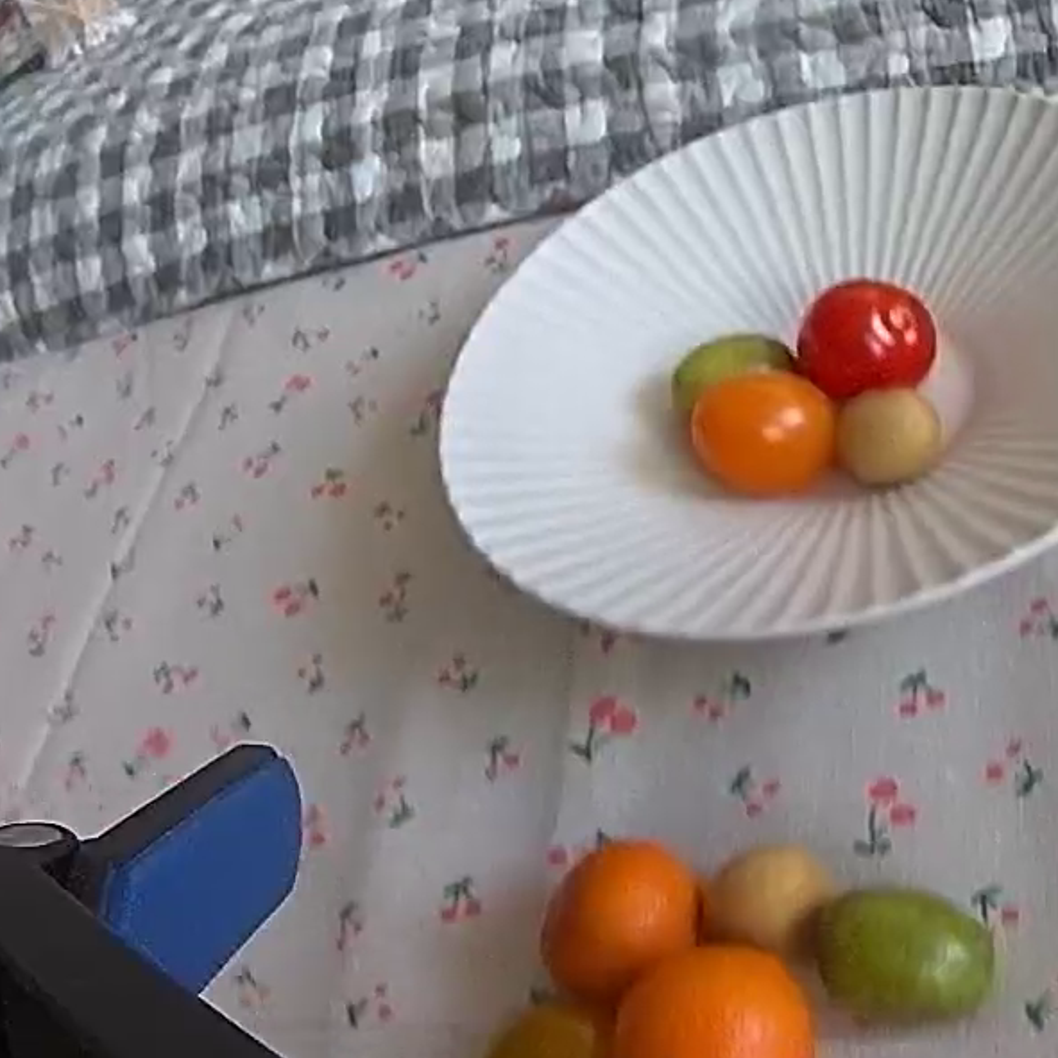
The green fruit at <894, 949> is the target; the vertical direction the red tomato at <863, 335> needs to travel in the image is down.
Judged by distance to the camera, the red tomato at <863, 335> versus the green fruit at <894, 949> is farther.
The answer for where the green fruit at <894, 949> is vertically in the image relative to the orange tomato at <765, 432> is down.
